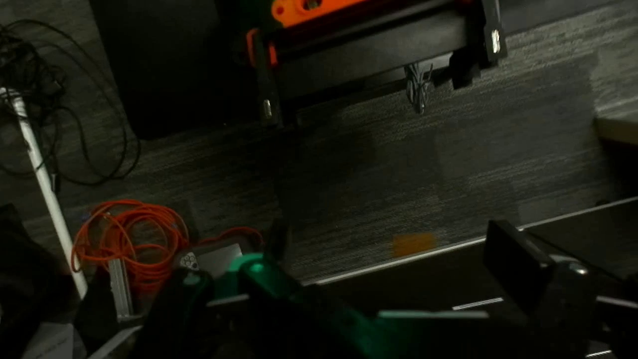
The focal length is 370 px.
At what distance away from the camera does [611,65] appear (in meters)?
1.065

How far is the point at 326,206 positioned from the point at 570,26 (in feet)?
2.927

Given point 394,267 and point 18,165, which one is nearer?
point 394,267

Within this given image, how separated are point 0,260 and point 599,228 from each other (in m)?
1.771

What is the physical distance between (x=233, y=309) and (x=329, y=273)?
44.66 inches

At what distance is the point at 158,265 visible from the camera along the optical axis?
3.936 feet

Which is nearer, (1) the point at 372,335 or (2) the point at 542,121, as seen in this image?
(1) the point at 372,335

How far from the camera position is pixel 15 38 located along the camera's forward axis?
3.931 ft

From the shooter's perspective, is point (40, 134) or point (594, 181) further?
point (40, 134)

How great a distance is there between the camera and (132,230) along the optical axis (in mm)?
1251

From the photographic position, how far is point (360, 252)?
1192mm

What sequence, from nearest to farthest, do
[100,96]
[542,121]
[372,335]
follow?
[372,335]
[542,121]
[100,96]

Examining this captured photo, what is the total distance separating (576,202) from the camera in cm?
111.2

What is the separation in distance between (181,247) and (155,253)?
10.5 centimetres

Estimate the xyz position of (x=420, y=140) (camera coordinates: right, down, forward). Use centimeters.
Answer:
(30.8, -12.6, 112.8)

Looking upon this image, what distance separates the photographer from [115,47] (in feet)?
1.402

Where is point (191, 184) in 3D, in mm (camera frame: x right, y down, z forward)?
(-433, 12, 1225)

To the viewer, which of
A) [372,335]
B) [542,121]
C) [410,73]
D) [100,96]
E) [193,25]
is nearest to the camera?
[372,335]

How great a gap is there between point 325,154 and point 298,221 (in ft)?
0.779

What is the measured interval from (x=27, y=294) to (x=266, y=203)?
874 mm

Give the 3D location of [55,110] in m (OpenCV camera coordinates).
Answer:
(-0.894, -0.236, 1.231)

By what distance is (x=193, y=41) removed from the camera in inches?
16.34

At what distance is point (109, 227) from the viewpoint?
1243 mm
